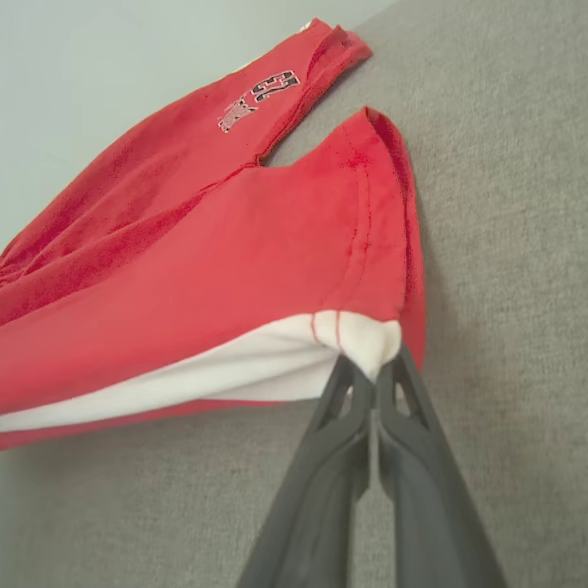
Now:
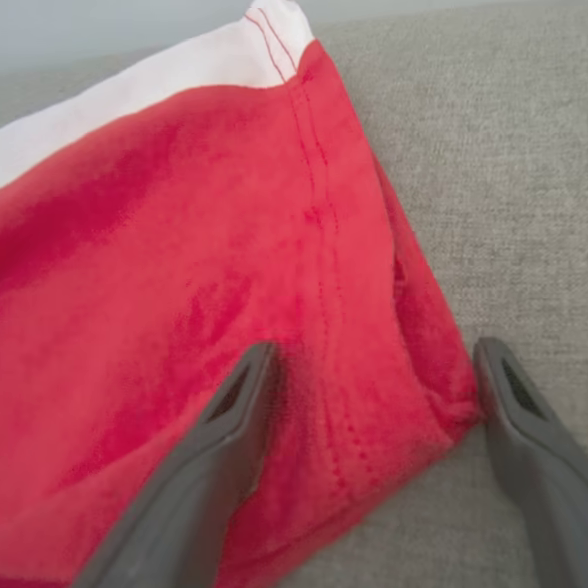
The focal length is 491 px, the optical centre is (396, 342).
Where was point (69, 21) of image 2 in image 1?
hidden
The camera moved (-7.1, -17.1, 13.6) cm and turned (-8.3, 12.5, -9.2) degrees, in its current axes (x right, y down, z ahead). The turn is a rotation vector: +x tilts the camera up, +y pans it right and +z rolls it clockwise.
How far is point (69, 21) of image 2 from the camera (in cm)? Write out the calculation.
Same point in image 1: hidden, so can't triangulate
Estimated depth ≈ 35.6 cm
